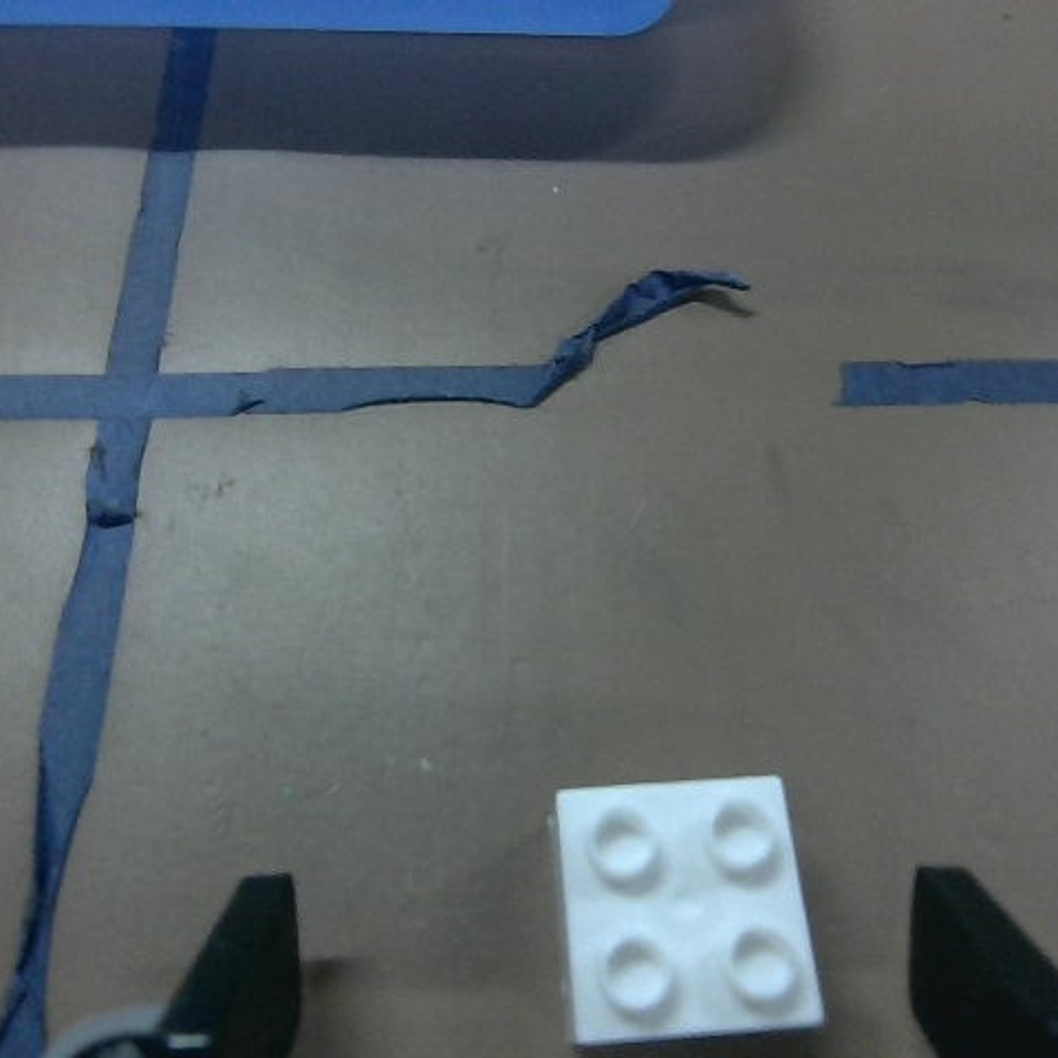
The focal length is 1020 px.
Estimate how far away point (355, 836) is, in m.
0.16
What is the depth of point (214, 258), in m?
0.21
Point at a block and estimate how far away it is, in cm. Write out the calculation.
Pixel: (682, 891)
Edges: (565, 918), (800, 900)
Apparent size = √((800 − 565)² + (918 − 900)²) = 236 px
Real size ≈ 3.1 cm
Distance from the camera = focal length × real size ÷ apparent size = 1020 × 3.1 ÷ 236 = 13.4 cm
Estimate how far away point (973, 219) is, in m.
0.22
